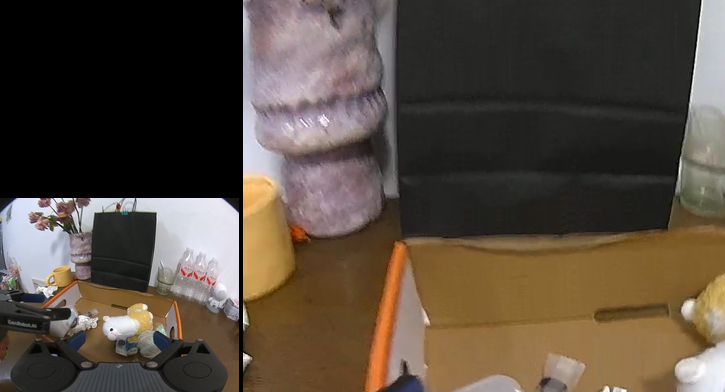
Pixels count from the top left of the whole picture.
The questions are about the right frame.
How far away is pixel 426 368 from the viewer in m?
0.31

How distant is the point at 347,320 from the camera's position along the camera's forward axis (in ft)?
1.20

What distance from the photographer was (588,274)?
336mm

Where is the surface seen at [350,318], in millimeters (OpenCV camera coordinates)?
(-106, 91, 367)

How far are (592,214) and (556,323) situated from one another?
138mm

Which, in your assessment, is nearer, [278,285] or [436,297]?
[436,297]

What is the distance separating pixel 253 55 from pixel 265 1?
5.4cm

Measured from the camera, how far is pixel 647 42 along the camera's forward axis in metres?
0.39

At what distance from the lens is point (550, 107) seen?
418 millimetres

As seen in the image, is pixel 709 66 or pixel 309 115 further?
pixel 709 66

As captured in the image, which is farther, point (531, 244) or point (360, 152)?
point (360, 152)

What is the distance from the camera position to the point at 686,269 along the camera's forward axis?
13.30 inches

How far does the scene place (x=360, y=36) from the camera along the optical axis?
0.42m

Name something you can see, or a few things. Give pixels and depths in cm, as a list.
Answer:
- black paper bag (546, 66): 40.5 cm
- open cardboard box (619, 271): 33.6 cm
- purple vase (316, 134): 42.2 cm

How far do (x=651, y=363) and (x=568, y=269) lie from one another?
0.284 feet

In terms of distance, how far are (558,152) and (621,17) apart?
131mm

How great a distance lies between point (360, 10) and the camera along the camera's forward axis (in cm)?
40.9

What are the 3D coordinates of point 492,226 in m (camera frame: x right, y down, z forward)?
(0.008, 0.028, 0.459)
